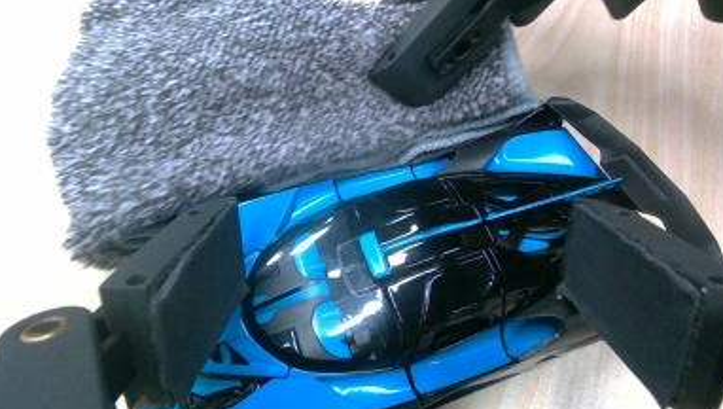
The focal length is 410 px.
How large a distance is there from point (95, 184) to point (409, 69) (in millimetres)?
92

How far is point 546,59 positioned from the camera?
195 mm

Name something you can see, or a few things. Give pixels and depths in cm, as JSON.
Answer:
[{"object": "blue toy car", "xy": [388, 300], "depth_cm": 9.2}]

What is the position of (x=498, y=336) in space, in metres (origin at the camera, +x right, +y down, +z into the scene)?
(0.032, 0.031, 0.096)

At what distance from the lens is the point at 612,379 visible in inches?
4.58

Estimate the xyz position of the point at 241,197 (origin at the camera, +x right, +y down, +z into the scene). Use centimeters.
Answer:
(-3.3, -0.2, 11.2)

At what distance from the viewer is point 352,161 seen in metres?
0.122

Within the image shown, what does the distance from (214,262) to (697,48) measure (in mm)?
262

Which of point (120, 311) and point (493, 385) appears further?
point (493, 385)

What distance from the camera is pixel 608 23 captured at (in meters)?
0.218

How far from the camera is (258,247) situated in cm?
10.2

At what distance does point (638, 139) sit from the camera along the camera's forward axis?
17.0 cm

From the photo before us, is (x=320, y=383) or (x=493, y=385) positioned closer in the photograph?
(x=320, y=383)

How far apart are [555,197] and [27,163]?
17.0 cm

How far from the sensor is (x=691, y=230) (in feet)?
0.316

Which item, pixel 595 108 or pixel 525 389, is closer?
pixel 525 389

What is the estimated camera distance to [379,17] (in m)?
0.124

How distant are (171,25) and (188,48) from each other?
0.012 metres
